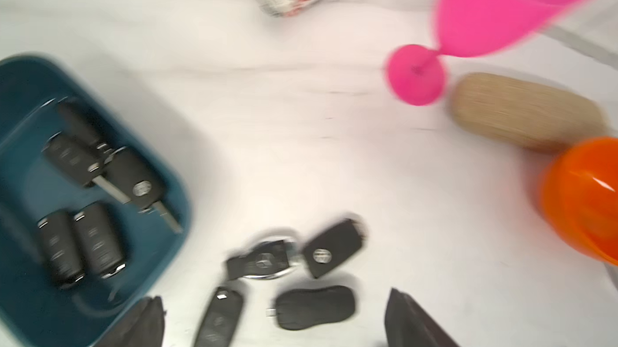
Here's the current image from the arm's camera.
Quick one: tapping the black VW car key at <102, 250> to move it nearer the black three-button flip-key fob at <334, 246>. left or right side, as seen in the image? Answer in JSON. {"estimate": "left"}
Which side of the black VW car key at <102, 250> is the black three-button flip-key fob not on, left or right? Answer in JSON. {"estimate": "left"}
